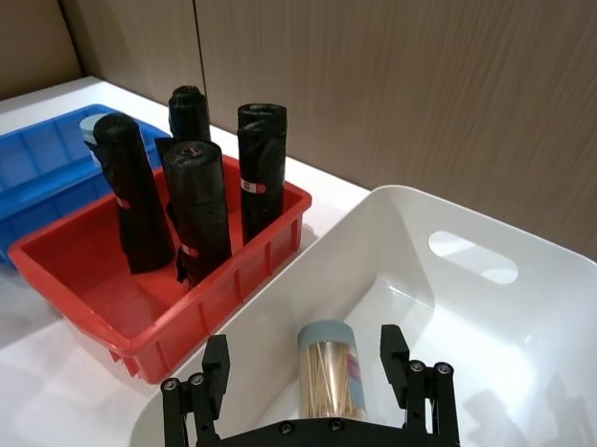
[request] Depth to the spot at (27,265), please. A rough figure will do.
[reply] 0.31 meters
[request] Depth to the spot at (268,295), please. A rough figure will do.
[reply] 0.26 meters
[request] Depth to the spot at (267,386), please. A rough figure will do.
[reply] 0.30 meters
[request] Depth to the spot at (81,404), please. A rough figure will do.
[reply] 0.30 meters
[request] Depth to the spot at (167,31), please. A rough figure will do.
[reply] 0.63 meters
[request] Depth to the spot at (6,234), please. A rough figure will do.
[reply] 0.37 meters
